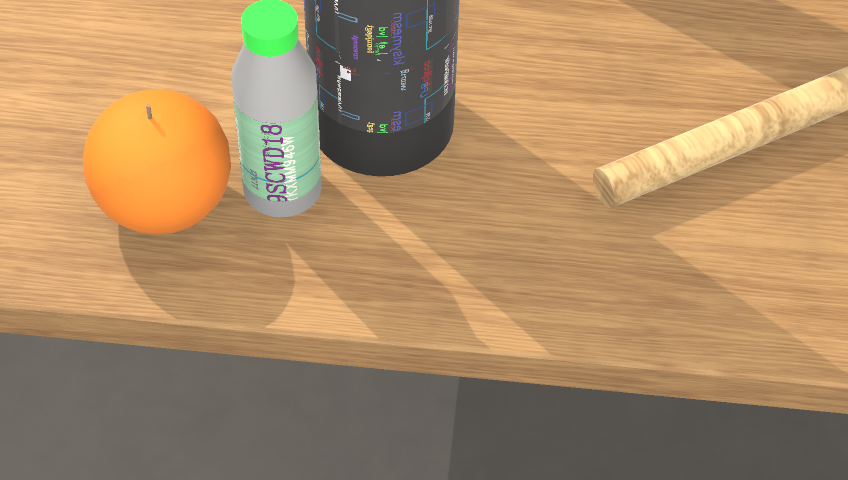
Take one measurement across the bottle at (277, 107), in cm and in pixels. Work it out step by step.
Physical size ≈ 4.5 cm
Edge pixels: (235, 112), (317, 104)
Size in pixels = √((317 - 235)² + (112 - 104)²) = 82 px
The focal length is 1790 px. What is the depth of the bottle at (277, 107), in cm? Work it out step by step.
Depth = focal length × physical size / size in pixels = 1790 × 4.5 / 82 = 98.2 cm
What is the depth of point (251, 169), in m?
1.022
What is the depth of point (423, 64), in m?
1.001
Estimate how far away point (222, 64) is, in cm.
112.2
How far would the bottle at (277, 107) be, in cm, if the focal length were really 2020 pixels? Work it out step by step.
Depth = focal length × physical size / size in pixels = 2020 × 4.5 / 82 = 110.9 cm
